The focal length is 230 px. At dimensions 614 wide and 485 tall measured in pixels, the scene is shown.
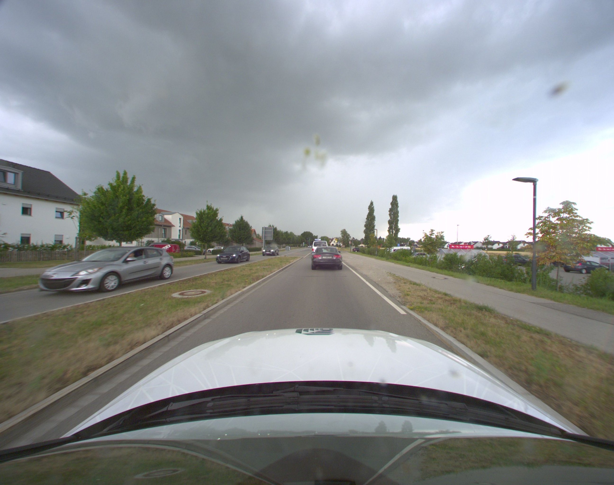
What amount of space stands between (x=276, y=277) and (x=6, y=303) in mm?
7731

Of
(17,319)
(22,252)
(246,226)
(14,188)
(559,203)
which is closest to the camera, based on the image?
(17,319)

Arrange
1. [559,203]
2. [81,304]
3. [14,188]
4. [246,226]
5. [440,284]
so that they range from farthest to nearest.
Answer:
[246,226], [14,188], [559,203], [440,284], [81,304]

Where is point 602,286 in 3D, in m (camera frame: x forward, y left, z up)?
(8.93, -11.30, -1.76)

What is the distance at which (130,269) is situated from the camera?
821 centimetres

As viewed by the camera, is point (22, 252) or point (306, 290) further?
point (22, 252)

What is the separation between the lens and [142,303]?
16.2 ft

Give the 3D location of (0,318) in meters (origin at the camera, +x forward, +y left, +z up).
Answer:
(4.72, 6.39, -1.57)

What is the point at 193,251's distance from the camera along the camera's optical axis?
139 feet

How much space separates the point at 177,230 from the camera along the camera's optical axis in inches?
2217

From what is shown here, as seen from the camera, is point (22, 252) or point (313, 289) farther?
point (22, 252)

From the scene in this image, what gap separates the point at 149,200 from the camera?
664 inches

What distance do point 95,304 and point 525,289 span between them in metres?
13.1

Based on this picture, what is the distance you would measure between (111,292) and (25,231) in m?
26.2

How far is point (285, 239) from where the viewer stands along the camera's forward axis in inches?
2992

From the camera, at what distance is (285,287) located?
8.08 meters

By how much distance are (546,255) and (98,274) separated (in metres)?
20.5

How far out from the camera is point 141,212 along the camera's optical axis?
54.1 feet

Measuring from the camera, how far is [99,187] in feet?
51.9

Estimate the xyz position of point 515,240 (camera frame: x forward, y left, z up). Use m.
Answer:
(38.73, -34.47, 0.15)

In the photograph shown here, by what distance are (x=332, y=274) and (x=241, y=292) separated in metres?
5.79

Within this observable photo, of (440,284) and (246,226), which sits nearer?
(440,284)

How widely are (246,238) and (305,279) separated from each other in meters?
32.7
